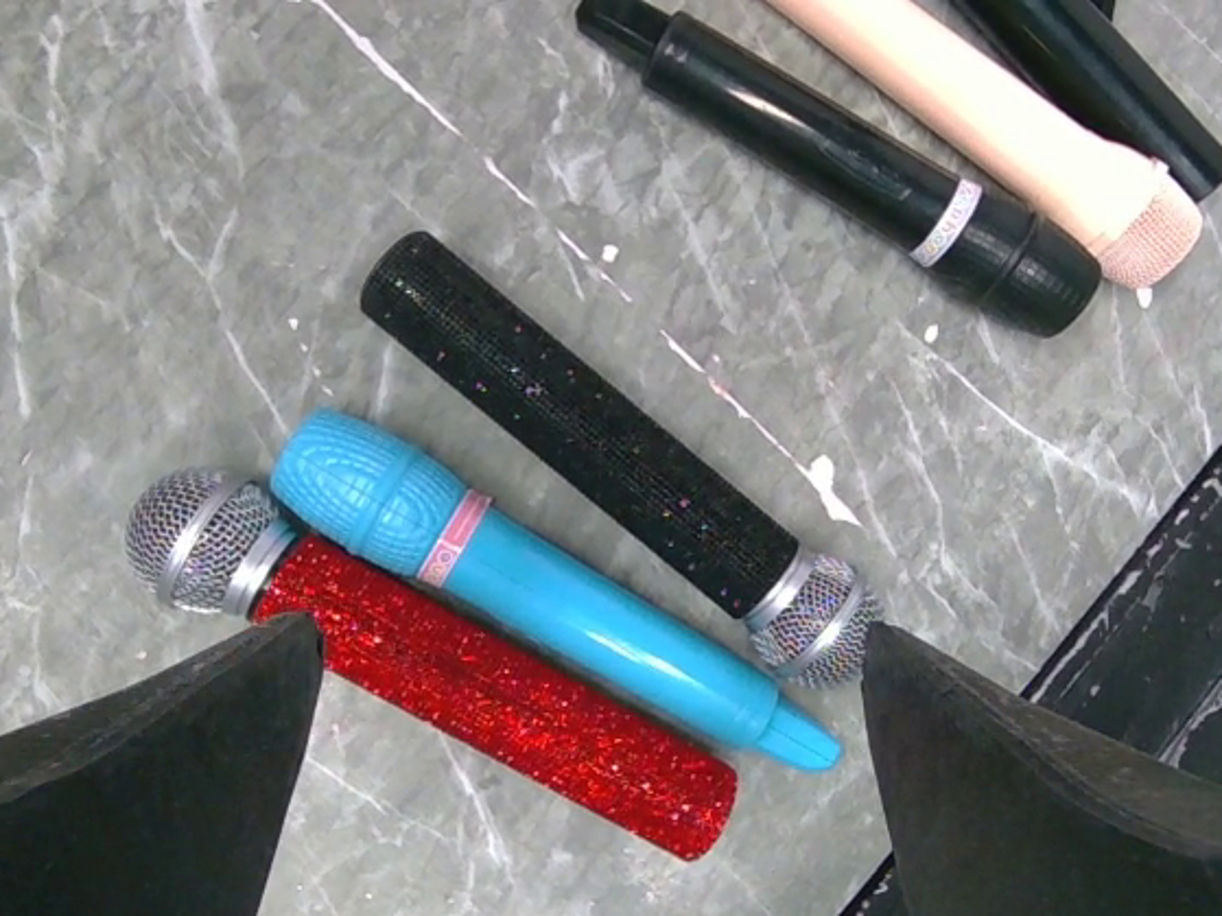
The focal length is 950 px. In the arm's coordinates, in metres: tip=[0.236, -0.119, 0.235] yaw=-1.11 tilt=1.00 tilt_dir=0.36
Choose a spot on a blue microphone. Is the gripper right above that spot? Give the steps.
Blue microphone: at (355, 479)
Going straight down, the gripper lands at: (530, 632)
Error right in the image ≈ -0.061 m
Error up in the image ≈ 0.052 m
Image right, in the arm's axes = (cos(yaw), sin(yaw)) = (cos(-1.11), sin(-1.11)) = (0.445, -0.896)
Image up, in the arm's axes = (-sin(yaw), cos(yaw)) = (0.896, 0.445)
Move = error right · image right + error up · image up = -0.061 · (0.445, -0.896) + 0.052 · (0.896, 0.445) = (0.019, 0.078) m
Goal = tip + move = (0.236, -0.119) + (0.019, 0.078) = (0.255, -0.041) m
Length of the move = √(0.019² + 0.078²) = 0.080 m
Lined up (within 0.02 m)? 0.080 ≥ 0.02, so no
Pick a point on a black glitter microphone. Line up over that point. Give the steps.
Black glitter microphone: at (805, 606)
Going straight down, the gripper lands at: (530, 632)
Error right in the image ≈ 0.099 m
Error up in the image ≈ 0.010 m
Image right, in the arm's axes = (cos(yaw), sin(yaw)) = (cos(-1.11), sin(-1.11)) = (0.445, -0.896)
Image up, in the arm's axes = (-sin(yaw), cos(yaw)) = (0.896, 0.445)
Move = error right · image right + error up · image up = 0.099 · (0.445, -0.896) + 0.010 · (0.896, 0.445) = (0.053, -0.084) m
Goal = tip + move = (0.236, -0.119) + (0.053, -0.084) = (0.289, -0.203) m
Length of the move = √(0.053² + (-0.084)²) = 0.099 m
Lined up before moving (within 0.02 m)? 0.099 ≥ 0.02, so no
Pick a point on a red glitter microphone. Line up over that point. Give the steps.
Red glitter microphone: at (221, 558)
Going straight down, the gripper lands at: (530, 632)
Error right in the image ≈ -0.103 m
Error up in the image ≈ 0.023 m
Image right, in the arm's axes = (cos(yaw), sin(yaw)) = (cos(-1.11), sin(-1.11)) = (0.445, -0.896)
Image up, in the arm's axes = (-sin(yaw), cos(yaw)) = (0.896, 0.445)
Move = error right · image right + error up · image up = -0.103 · (0.445, -0.896) + 0.023 · (0.896, 0.445) = (-0.025, 0.103) m
Goal = tip + move = (0.236, -0.119) + (-0.025, 0.103) = (0.211, -0.016) m
Length of the move = √((-0.025)² + 0.103²) = 0.106 m
Lined up before moving (within 0.02 m)? 0.106 ≥ 0.02, so no
